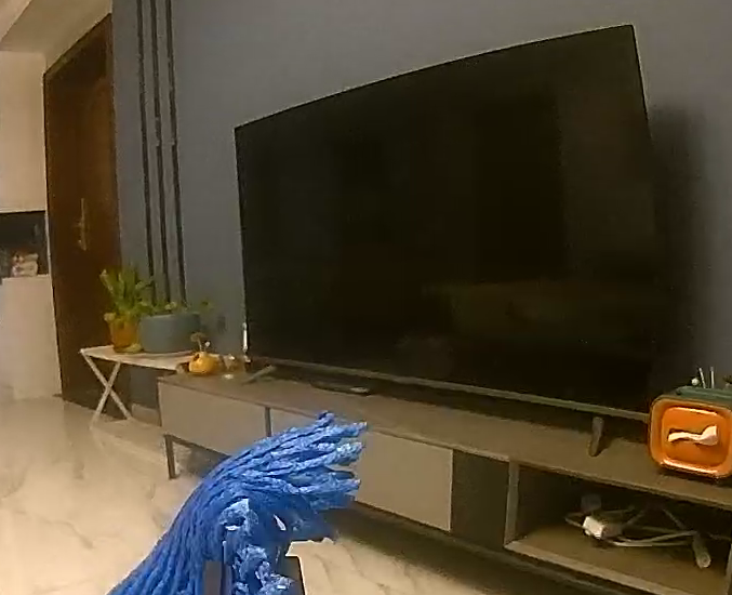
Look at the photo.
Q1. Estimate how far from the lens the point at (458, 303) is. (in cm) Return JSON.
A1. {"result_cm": 168.2}

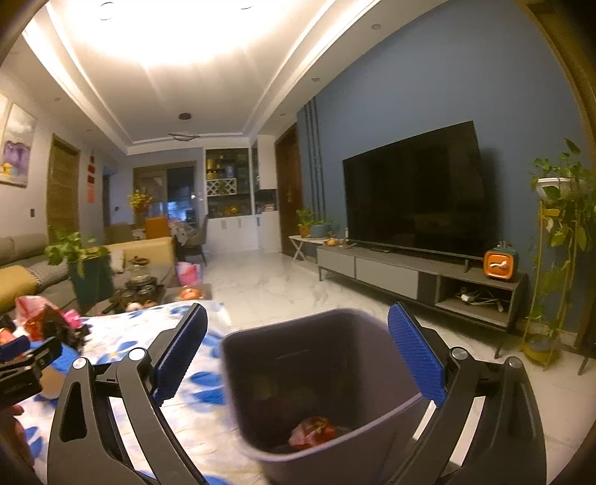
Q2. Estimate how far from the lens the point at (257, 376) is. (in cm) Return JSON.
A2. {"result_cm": 31.0}

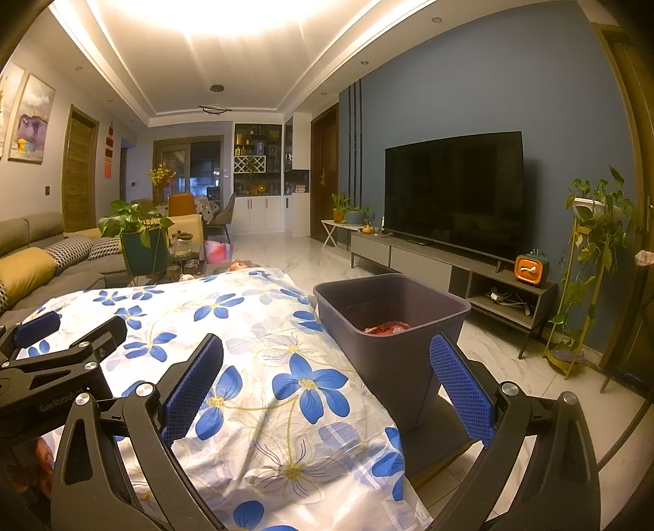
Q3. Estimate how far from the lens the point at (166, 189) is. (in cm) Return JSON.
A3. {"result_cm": 366.0}

